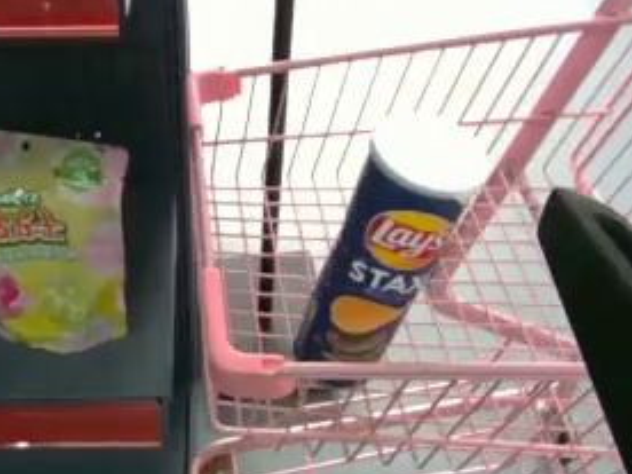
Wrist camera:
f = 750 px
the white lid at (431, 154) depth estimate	44.0 centimeters
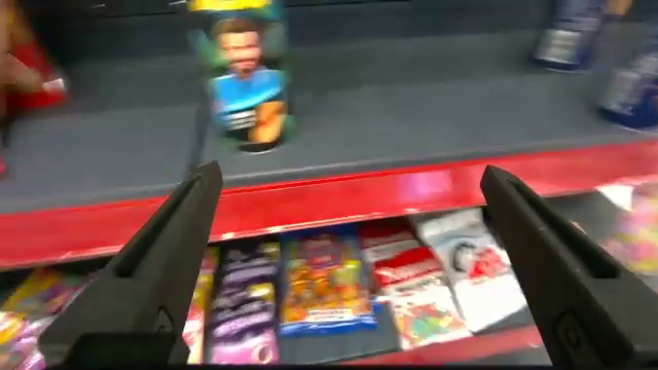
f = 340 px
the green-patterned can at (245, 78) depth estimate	24.2 centimeters
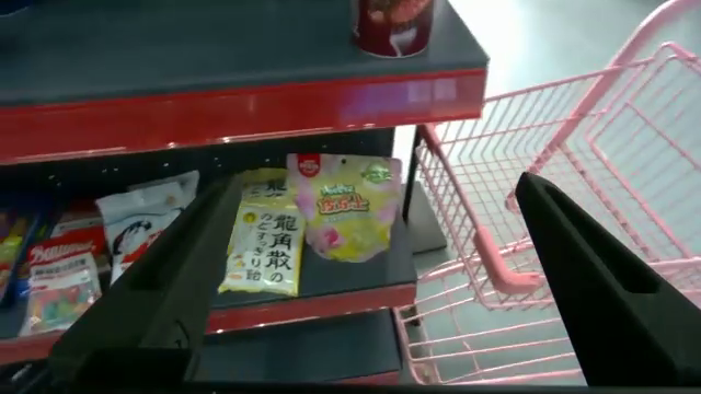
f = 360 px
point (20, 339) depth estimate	56.1 centimeters
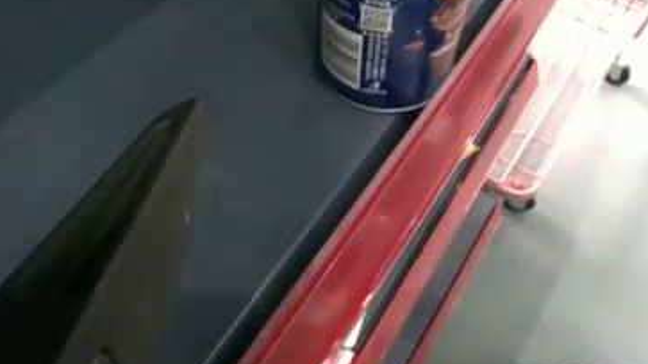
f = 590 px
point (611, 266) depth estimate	125.0 centimeters
